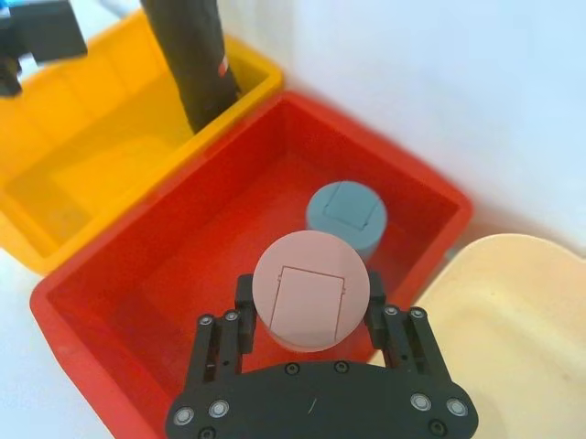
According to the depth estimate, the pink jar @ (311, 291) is 148 mm from the camera.
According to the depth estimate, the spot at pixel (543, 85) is 178 mm from the camera.
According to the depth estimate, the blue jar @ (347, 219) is 221 mm from the camera.
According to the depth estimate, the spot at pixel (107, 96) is 365 mm from the camera.
